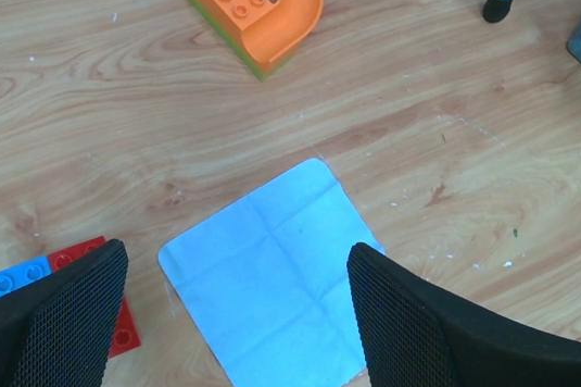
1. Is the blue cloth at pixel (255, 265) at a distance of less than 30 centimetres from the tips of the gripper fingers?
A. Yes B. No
A. Yes
